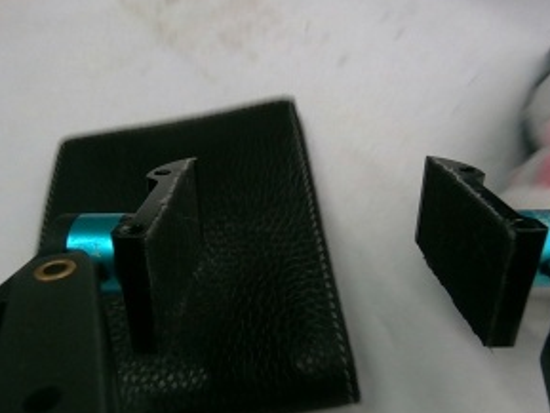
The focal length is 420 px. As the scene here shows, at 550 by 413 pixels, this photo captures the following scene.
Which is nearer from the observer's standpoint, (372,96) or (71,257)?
(71,257)

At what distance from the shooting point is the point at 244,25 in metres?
0.21

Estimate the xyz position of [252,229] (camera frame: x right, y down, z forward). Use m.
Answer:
(-0.008, 0.008, 0.146)

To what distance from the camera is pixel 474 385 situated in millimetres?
113

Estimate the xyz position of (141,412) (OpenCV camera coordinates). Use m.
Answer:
(-0.038, 0.058, 0.116)

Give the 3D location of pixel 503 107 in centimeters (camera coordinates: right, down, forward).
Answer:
(9.1, -3.9, 16.3)

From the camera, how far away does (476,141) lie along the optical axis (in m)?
0.16

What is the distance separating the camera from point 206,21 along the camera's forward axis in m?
0.21

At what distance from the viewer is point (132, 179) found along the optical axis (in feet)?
0.54

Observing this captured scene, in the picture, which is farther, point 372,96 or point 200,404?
point 372,96

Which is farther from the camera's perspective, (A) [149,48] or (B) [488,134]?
(A) [149,48]

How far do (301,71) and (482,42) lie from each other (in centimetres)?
8.1

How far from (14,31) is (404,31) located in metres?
0.21

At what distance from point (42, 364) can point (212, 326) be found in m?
0.08

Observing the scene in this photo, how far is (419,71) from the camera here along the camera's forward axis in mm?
179

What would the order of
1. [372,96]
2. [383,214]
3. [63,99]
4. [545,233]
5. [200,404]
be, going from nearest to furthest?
1. [545,233]
2. [200,404]
3. [383,214]
4. [372,96]
5. [63,99]

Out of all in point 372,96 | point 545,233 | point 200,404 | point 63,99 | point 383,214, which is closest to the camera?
point 545,233

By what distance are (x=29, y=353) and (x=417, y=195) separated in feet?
0.42

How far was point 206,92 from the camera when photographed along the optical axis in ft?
0.61

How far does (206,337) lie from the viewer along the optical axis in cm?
12.7

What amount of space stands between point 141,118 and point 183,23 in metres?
0.07

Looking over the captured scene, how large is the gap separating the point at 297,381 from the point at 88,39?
7.91 inches

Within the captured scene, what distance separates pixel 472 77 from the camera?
173mm
